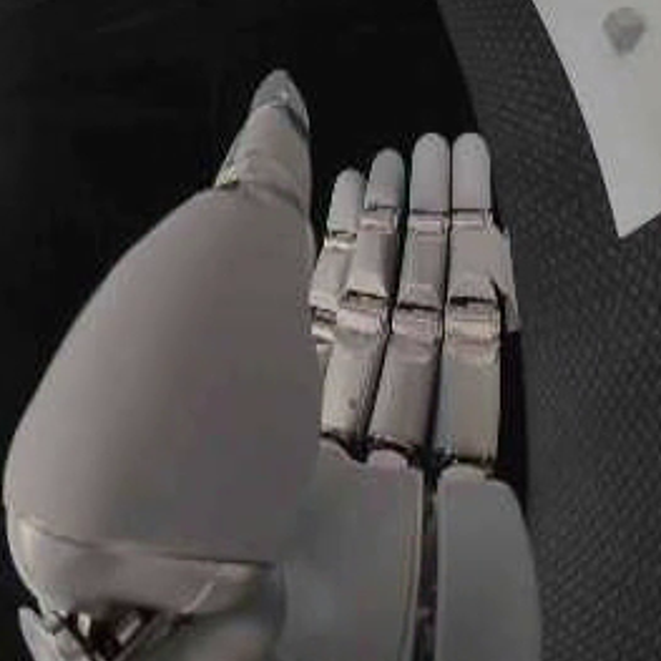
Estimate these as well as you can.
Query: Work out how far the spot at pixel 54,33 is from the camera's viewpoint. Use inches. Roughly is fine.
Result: roughly 26in
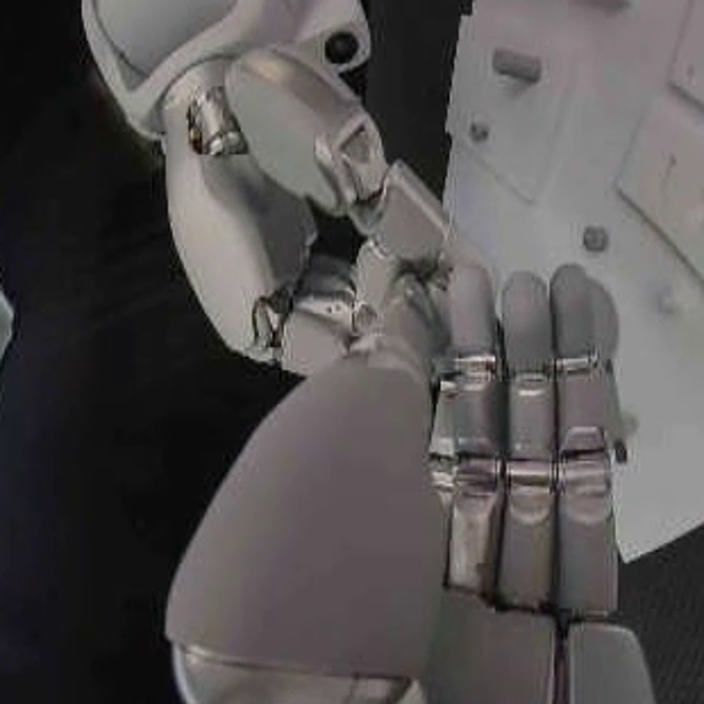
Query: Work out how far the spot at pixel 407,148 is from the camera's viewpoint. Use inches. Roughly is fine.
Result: roughly 18in
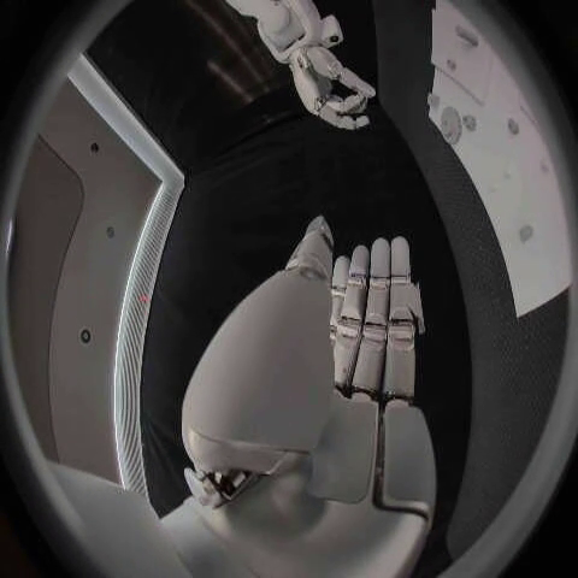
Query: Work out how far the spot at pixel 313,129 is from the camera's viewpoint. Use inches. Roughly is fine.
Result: roughly 38in
